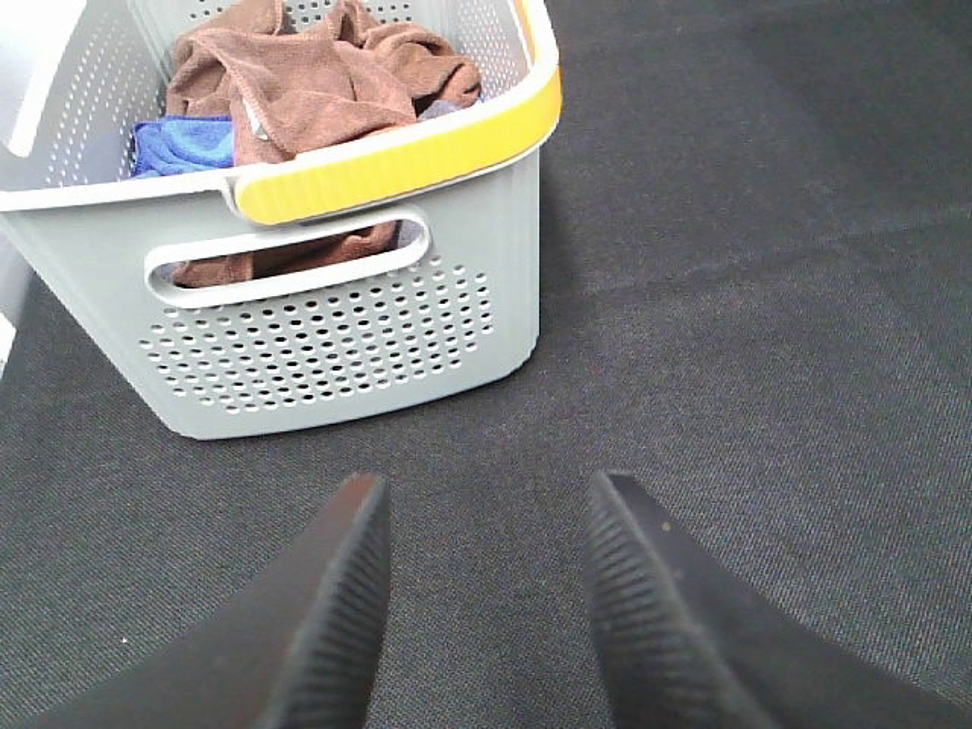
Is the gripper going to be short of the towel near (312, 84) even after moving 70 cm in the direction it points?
Nope.

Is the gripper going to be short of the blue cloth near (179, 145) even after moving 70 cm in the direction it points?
Nope.

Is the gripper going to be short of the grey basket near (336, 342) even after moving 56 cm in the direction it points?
Nope.

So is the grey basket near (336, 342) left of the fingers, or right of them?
Left.

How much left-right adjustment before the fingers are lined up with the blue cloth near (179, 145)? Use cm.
Left by 19.1 cm.

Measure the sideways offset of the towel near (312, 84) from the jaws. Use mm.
Left by 109 mm.

